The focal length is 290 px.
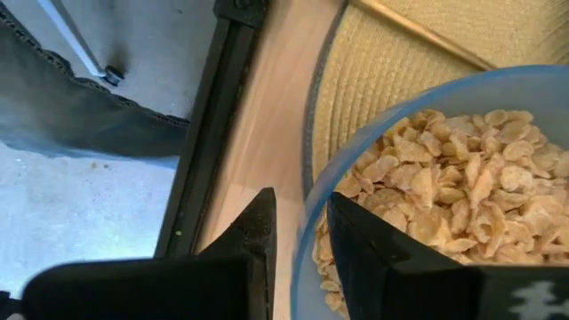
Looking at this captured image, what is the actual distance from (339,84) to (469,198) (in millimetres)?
85

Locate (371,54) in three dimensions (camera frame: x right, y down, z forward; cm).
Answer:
(4.8, -5.6, 15.6)

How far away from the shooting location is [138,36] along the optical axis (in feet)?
2.707

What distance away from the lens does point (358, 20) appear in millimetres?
154

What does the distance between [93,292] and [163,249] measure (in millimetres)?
141

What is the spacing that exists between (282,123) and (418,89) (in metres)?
0.077

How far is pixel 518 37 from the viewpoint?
16.0cm

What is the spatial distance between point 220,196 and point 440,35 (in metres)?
0.151

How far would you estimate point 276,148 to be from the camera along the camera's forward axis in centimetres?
16.8

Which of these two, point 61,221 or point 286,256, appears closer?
point 286,256

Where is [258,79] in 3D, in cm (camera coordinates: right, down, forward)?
(-1.3, -4.4, 16.0)

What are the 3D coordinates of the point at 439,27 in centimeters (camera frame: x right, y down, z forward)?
(8.4, -7.0, 15.3)

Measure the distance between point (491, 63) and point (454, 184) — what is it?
0.079 metres

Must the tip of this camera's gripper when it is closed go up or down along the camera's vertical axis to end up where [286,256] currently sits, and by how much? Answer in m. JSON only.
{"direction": "down", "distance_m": 0.041}

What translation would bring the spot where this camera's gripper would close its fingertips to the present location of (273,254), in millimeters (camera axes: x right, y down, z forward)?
(-13, 3, -43)

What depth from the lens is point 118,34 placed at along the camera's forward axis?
0.820 meters

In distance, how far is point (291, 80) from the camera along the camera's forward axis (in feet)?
0.530

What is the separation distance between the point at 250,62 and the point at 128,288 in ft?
0.461

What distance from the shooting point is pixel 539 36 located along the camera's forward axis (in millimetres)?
160

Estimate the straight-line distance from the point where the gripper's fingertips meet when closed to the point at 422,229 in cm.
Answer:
5.9

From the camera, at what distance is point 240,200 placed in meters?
0.173

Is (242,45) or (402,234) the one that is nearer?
(402,234)

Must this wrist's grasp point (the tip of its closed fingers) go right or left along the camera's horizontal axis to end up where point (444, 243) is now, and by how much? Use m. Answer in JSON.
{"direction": "right", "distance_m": 0.062}

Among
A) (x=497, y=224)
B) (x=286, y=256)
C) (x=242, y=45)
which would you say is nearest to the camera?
(x=497, y=224)

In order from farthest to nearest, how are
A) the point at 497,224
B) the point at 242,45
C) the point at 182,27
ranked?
the point at 182,27, the point at 242,45, the point at 497,224

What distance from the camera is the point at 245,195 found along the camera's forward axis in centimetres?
17.2

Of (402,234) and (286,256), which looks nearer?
(402,234)
